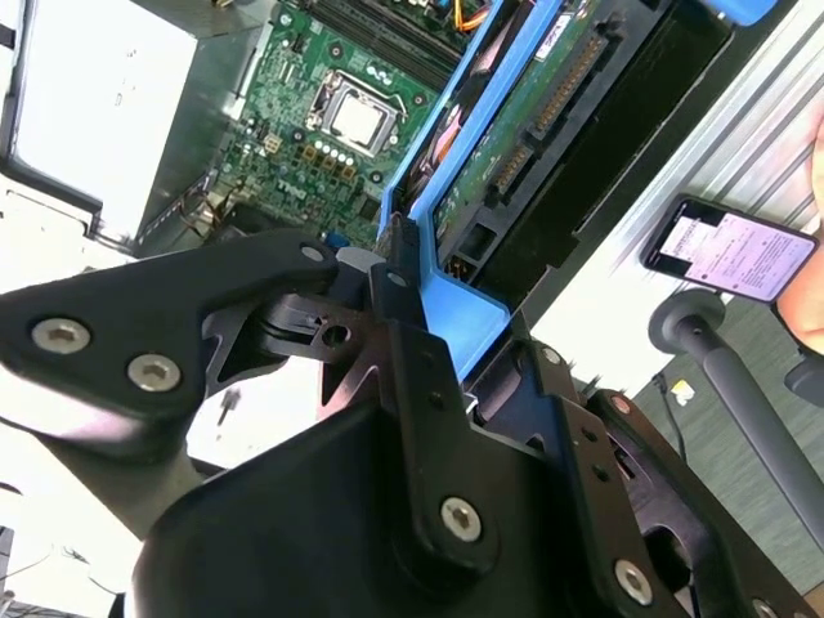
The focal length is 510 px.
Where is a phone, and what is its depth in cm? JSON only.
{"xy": [704, 243], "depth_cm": 49.2}
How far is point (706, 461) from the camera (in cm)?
189.2
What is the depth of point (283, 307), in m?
0.10
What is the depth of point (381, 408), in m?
0.08
